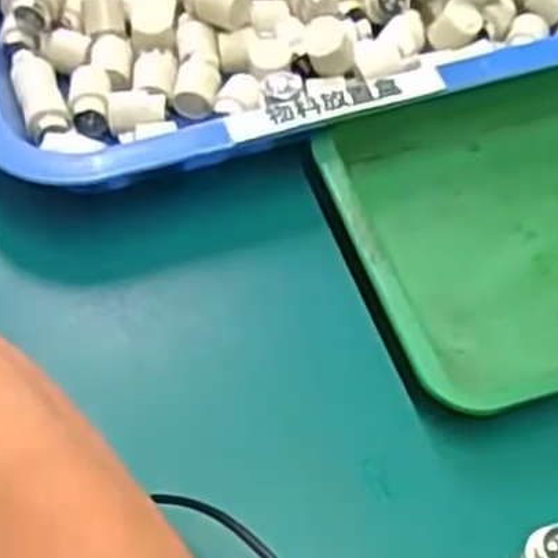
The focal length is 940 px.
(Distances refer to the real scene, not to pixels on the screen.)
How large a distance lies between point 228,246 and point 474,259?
0.361ft

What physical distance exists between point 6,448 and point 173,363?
120 millimetres

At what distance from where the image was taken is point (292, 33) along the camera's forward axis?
0.473 m

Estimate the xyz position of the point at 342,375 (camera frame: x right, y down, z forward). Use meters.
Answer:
(0.026, 0.040, 0.383)

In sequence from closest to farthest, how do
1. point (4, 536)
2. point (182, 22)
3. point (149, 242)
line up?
point (4, 536)
point (149, 242)
point (182, 22)

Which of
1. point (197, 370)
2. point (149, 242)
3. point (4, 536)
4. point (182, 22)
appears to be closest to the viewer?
point (4, 536)

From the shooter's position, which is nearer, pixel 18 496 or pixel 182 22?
pixel 18 496

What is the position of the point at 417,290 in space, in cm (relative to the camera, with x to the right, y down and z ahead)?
(5.9, 0.6, 40.8)

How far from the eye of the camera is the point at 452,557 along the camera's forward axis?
1.112ft

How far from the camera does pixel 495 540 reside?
1.121ft

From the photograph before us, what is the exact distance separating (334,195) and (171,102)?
10.2 centimetres

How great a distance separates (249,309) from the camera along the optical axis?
407 millimetres

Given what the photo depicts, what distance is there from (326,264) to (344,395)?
0.217 ft

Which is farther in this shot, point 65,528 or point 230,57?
point 230,57

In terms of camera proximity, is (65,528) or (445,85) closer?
(65,528)

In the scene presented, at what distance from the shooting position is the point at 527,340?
1.301 ft

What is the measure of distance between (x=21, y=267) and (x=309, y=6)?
189mm

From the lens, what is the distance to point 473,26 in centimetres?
47.6

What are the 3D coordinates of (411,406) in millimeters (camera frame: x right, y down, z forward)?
(53, 51, 375)

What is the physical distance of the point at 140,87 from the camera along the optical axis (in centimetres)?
46.3

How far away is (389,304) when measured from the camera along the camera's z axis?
38.5 cm

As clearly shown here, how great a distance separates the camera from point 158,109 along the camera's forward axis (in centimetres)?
45.0

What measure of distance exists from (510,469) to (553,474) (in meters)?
0.016
